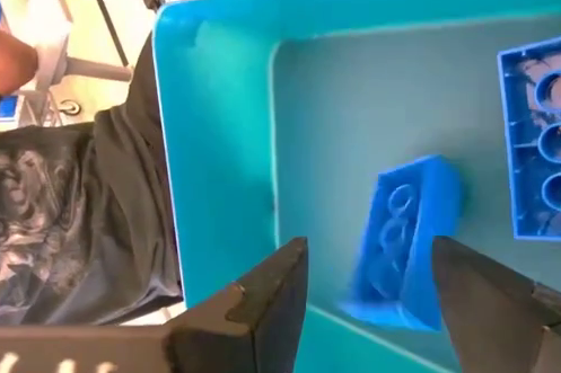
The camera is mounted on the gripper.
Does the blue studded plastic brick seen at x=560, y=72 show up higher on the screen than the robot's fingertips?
yes
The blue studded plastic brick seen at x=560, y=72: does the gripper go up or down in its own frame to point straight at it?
up
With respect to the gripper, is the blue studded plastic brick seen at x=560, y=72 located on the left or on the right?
right
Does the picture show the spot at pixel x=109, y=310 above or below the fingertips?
below
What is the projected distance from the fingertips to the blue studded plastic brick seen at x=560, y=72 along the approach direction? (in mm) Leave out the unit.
22
